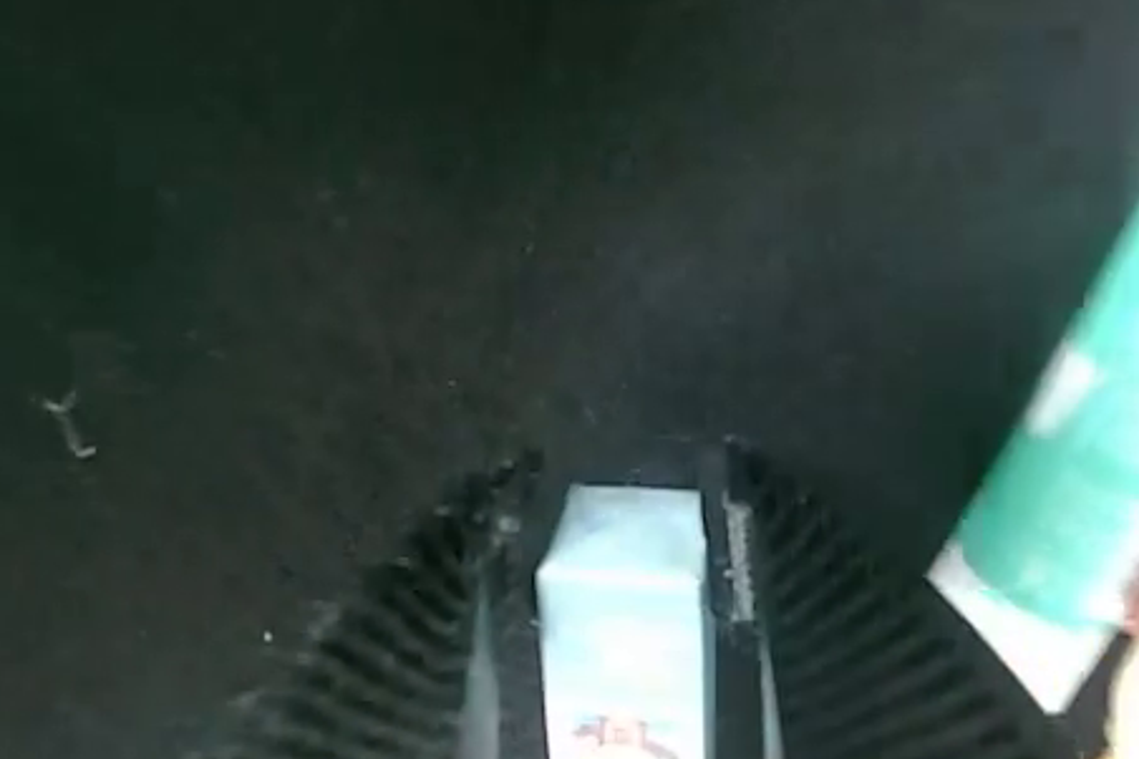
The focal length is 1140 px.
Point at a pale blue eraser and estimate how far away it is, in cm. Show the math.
Pixel: (628, 674)
Endpoints: (548, 725), (709, 715)
Span in the image = sqrt((709 - 548)**2 + (725 - 715)**2) = 161 px
Physical span ~ 1.6 cm
Distance = focal length * physical span / span in the image = 1140 * 1.6 / 161 = 11.3 cm
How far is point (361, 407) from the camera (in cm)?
13.9
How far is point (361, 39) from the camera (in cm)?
12.1
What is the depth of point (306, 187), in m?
0.13
